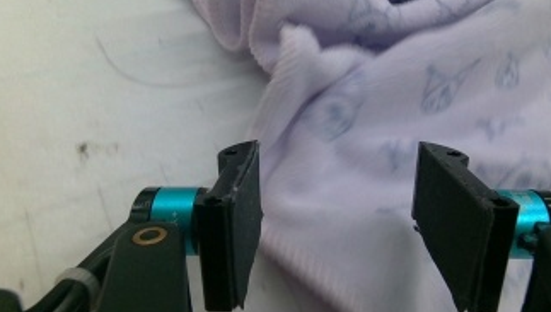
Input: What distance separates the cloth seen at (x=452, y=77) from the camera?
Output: 15.5 cm
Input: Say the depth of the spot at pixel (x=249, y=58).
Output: 16.0 cm
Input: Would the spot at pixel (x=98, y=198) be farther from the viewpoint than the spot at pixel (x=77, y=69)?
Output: no
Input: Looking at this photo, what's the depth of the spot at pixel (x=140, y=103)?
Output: 13.8 cm
